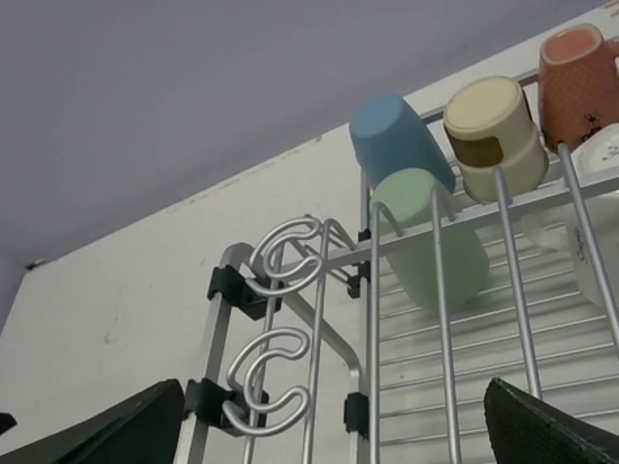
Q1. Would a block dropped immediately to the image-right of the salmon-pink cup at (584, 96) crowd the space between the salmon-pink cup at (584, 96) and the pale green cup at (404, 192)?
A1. no

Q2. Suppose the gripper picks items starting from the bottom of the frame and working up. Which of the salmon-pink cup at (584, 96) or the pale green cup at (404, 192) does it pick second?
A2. the salmon-pink cup

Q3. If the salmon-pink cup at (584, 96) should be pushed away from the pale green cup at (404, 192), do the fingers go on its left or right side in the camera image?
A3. left

